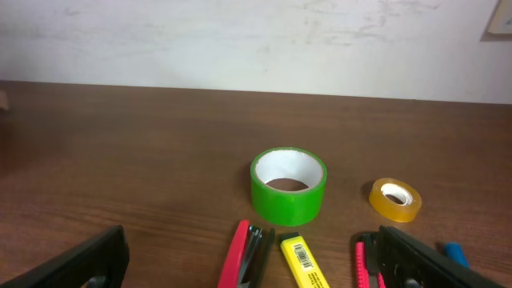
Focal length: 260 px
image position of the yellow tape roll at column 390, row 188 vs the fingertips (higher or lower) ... higher
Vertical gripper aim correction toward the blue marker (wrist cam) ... down
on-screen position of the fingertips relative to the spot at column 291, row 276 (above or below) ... above
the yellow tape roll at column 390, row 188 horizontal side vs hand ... right
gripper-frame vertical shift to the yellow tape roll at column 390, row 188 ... down: 11.5 centimetres
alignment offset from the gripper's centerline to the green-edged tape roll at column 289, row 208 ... right: 3.7 centimetres, down: 10.9 centimetres
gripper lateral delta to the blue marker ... right: 19.5 centimetres
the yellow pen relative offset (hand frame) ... right: 4.9 centimetres, down: 13.3 centimetres, forward: 9.0 centimetres
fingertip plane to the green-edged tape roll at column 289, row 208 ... 15.4 centimetres
